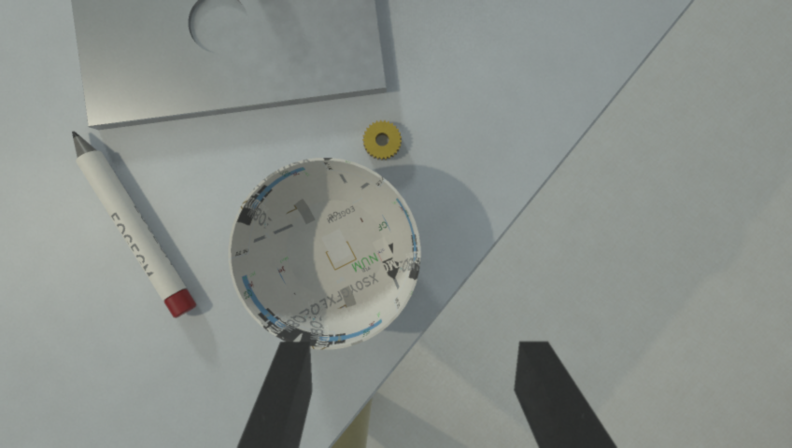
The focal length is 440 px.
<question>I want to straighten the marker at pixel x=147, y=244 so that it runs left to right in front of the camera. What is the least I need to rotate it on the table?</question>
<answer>around 58 deg</answer>
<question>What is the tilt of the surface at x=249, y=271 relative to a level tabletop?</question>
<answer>around 72 deg</answer>
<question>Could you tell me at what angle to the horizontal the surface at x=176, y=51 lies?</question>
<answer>around 0 deg</answer>
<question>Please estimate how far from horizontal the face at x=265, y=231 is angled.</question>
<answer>around 56 deg</answer>
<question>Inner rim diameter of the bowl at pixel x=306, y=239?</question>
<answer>around 96 mm</answer>
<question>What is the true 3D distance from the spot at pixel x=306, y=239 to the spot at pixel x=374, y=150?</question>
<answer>around 68 mm</answer>
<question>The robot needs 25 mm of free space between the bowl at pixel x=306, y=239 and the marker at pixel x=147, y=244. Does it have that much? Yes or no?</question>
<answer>yes</answer>
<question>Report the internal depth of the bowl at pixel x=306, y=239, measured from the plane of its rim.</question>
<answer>around 41 mm</answer>
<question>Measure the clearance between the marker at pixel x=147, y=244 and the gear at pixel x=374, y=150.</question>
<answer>around 138 mm</answer>
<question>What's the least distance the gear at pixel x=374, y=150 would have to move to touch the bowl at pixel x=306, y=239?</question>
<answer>around 23 mm</answer>
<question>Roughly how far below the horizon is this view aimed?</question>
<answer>around 89 deg</answer>
